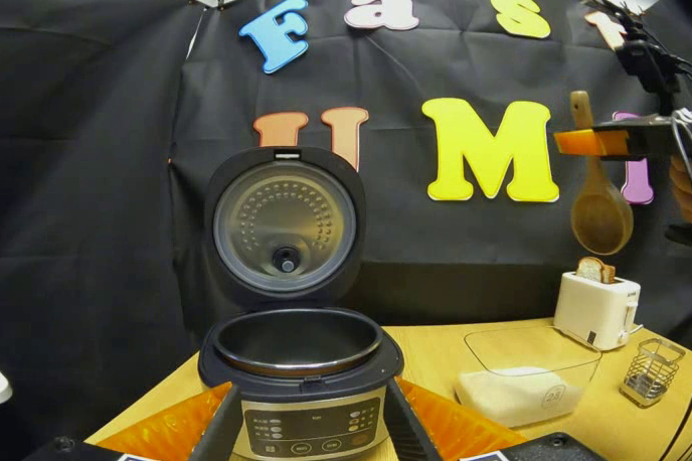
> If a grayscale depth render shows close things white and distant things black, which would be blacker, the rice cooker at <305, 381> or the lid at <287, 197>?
the lid
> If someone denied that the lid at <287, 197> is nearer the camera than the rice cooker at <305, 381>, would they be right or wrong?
right
